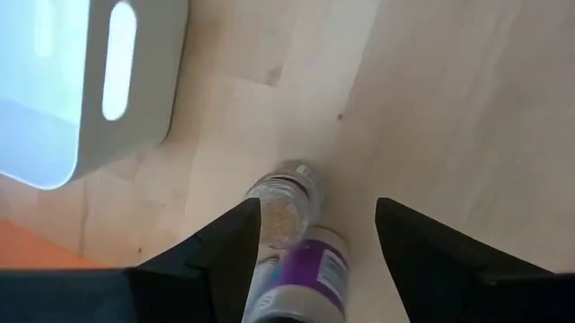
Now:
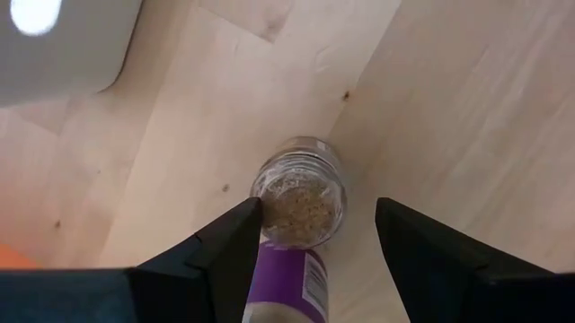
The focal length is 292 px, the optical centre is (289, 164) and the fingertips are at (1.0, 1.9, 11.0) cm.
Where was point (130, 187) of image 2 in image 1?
[187, 213]
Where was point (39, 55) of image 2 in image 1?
[118, 131]
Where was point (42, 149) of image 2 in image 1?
[123, 193]
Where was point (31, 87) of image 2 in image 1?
[116, 152]
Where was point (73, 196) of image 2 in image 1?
[147, 226]
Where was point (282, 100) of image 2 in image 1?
[288, 130]
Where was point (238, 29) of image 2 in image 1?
[248, 82]
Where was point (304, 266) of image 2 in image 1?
[321, 258]
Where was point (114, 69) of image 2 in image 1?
[165, 127]
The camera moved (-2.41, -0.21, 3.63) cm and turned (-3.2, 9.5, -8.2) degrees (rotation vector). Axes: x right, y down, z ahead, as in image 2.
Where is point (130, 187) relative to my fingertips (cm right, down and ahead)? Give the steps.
In image 1: (187, 213)
Lens distortion: small
Without the rotation = (187, 213) rotated by (3.2, -9.5, 8.2) degrees = (124, 180)
Parallax in y = 180 − 187 = -7 px, too small to triangulate
Depth by eye ≈ 17.5 cm
Right of the camera = (x − centre x) × depth / focal length = (130 − 289) × 17.5 / 292 = -9.5 cm
Down from the camera = (y − centre y) × depth / focal length = (187 − 164) × 17.5 / 292 = 1.4 cm
From the fingertips = (right, down, depth) − fingertips = (-9.5, 1.4, 17.5) − (1.0, 1.9, 11.0) = (-10.5, -0.5, 6.5) cm
Between the fingers? no
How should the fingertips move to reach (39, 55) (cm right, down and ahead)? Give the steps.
In image 1: (118, 131)
Lens distortion: small
Without the rotation = (118, 131) rotated by (3.2, -9.5, 8.2) degrees = (52, 78)
Parallax in y = 78 − 55 = 23 px
Pixels from centre = 78 − 164 = -86 px
Depth = (focal length × move down − pixels from centre × move ahead) / parallax = (292 × (-0.21) − (-86) × 3.63) / 23 = (-61.32 − (-312.18)) / 23 = 250.86 / 23 = 10.9 cm
Right of the camera ≈ -9.5 cm
Down from the camera ≈ -4.1 cm
From the fingertips = (right, down, depth) − fingertips = (-9.5, -4.1, 10.9) − (1.0, 1.9, 11.0) = (-10.5, -6.0, -0.1) cm
Between the fingers? no
